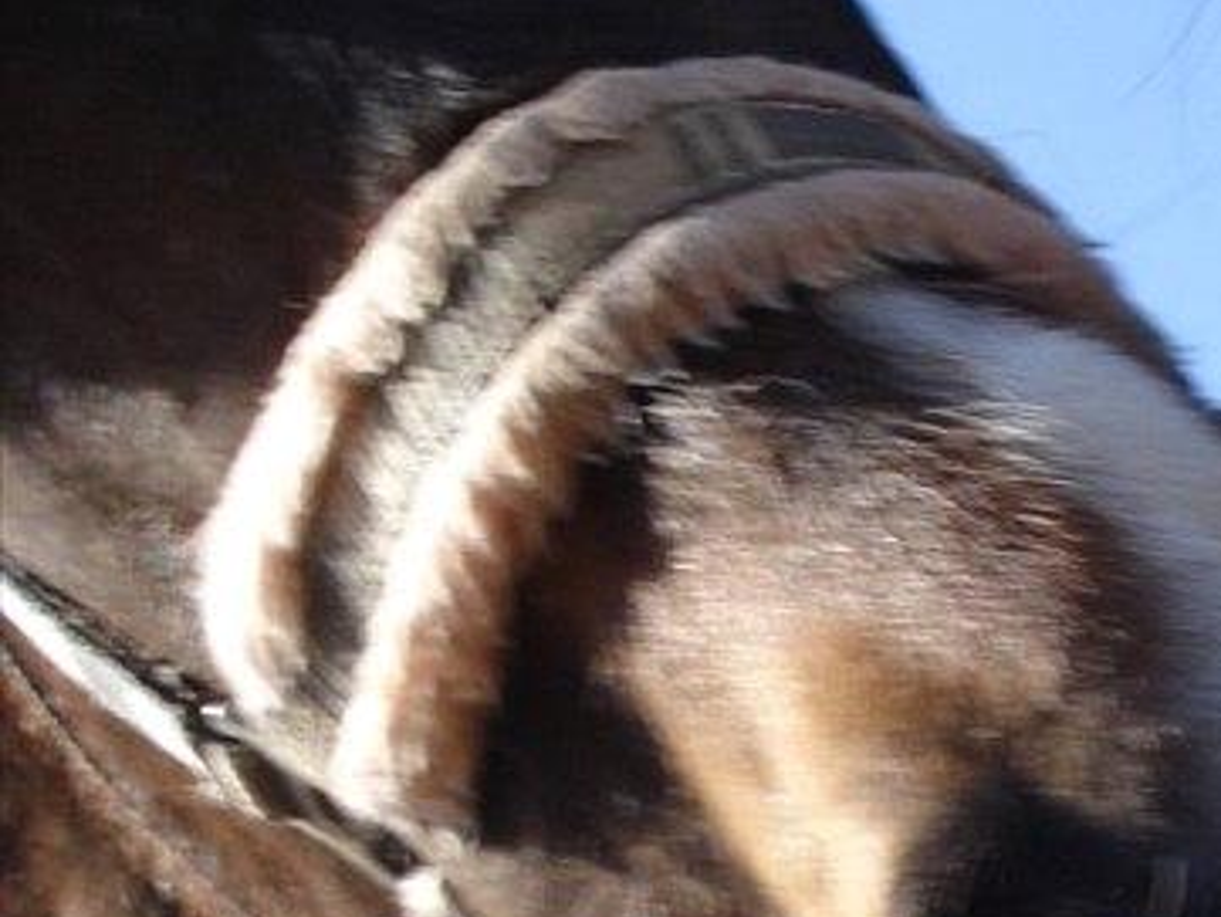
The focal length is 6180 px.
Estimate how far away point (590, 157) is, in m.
1.043
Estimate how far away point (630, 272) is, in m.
1.018
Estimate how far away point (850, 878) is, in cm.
97.3
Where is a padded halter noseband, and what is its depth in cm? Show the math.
Location: (546, 373)
Opposite edges: (221, 664), (891, 96)
Apparent size = √((891 − 221)² + (664 − 96)²) = 878 px
Real size ≈ 14.8 cm
Depth = focal length × real size ÷ apparent size = 6180 × 14.8 ÷ 878 = 104.2 cm
